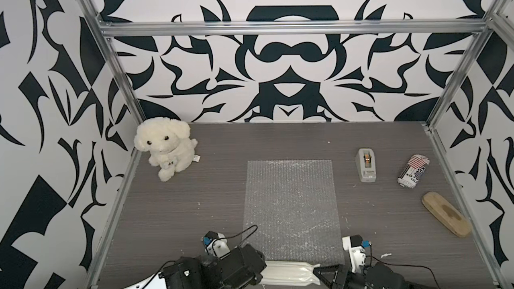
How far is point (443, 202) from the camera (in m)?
0.968
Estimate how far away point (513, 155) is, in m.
0.857
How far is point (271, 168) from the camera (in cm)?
108.4
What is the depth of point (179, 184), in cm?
105.8
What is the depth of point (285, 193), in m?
1.024
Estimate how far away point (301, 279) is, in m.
0.780
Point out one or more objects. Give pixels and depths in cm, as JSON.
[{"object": "grey tape dispenser", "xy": [366, 159], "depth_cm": 105.7}, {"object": "white plush dog toy", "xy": [173, 149], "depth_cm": 99.7}]
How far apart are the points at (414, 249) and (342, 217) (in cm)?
22.5
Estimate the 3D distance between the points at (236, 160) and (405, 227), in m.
0.606
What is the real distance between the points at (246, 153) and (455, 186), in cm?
77.1
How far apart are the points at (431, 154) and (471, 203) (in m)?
0.211
